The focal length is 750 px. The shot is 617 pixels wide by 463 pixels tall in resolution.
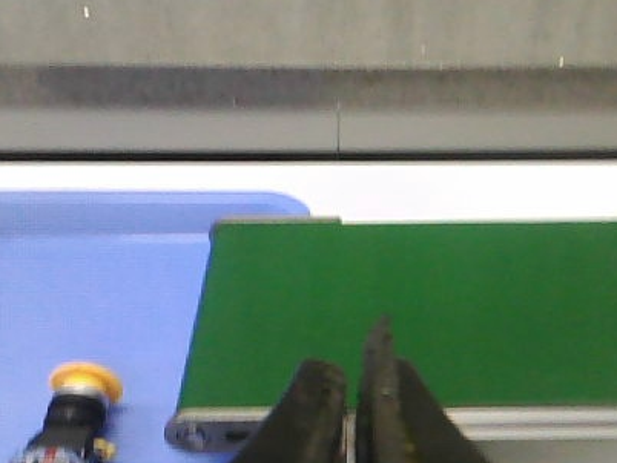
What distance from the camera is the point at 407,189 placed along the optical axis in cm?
61.0

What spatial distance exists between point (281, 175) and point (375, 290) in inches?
9.69

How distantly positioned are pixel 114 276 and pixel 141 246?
36 mm

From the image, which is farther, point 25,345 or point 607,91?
point 607,91

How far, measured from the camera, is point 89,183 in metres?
0.625

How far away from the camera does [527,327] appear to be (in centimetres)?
38.0

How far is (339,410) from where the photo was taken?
0.331 feet

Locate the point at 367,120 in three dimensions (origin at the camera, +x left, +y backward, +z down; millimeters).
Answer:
(-49, -624, -93)

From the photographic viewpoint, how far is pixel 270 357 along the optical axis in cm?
36.9

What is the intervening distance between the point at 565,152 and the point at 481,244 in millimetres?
248

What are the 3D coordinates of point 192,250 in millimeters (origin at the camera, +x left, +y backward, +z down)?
(82, -544, 14)

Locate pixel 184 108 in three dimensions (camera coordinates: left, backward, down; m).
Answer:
(0.100, -0.621, -0.100)

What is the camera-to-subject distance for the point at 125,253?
0.544m

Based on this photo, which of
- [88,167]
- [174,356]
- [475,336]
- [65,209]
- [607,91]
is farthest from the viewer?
[88,167]

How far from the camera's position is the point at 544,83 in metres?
0.596

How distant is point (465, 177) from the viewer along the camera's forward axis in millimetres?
624

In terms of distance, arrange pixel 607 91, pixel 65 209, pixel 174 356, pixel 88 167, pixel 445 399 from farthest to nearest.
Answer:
pixel 88 167 > pixel 607 91 > pixel 65 209 > pixel 174 356 > pixel 445 399

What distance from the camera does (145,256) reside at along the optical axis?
1.776 feet

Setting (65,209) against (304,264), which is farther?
(65,209)

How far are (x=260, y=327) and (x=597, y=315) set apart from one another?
0.575 ft

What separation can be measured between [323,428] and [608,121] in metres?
0.592

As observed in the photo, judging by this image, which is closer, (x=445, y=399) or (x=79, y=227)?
(x=445, y=399)

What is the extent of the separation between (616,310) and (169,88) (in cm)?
38.4
